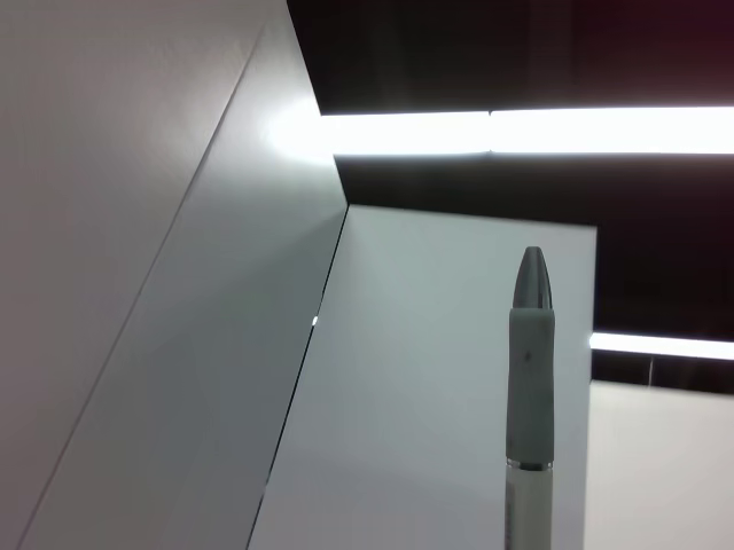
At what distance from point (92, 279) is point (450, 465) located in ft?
1.792

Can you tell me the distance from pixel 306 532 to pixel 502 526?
24.4 centimetres

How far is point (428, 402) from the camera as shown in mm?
972

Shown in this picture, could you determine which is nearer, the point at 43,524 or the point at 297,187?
the point at 43,524

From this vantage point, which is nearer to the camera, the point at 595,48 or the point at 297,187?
the point at 297,187

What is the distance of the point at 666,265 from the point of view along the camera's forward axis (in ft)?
12.902

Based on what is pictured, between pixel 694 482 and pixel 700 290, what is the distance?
1.445 metres

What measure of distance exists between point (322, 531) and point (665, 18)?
2683 mm

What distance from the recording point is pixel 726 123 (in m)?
2.641

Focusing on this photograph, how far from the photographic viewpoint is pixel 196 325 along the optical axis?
72.4 centimetres

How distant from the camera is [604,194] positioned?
362.5cm

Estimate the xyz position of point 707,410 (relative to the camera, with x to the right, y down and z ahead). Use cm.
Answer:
(154.0, 59.0, 312.9)

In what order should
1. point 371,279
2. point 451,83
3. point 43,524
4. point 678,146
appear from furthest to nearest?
point 451,83 > point 678,146 > point 371,279 > point 43,524

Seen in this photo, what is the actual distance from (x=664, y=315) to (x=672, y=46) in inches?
78.11

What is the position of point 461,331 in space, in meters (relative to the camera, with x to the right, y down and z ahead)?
(0.150, 0.079, 1.025)

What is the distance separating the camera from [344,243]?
114.8 centimetres

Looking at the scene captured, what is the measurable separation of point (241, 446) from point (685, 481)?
2655mm

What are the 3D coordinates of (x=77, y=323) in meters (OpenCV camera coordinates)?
(-0.218, 0.036, 0.545)

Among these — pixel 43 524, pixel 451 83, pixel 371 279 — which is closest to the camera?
pixel 43 524

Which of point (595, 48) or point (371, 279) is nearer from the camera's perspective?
point (371, 279)

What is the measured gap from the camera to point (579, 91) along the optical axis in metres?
3.244

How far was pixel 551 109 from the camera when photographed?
2.908m

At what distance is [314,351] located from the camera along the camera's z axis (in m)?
1.043
